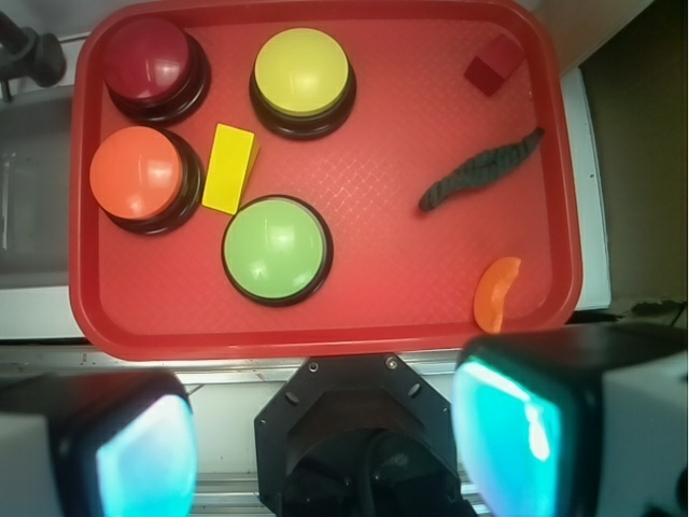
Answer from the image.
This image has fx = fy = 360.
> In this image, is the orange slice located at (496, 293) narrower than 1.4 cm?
no
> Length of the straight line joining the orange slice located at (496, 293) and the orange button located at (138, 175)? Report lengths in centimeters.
About 29.6 cm, straight-line.
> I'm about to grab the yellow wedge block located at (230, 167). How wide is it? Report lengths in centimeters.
I'd estimate 3.5 cm.
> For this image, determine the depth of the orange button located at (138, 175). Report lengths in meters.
I'd say 0.264 m.
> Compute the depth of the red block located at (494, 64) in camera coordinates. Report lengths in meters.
Maybe 0.286 m.
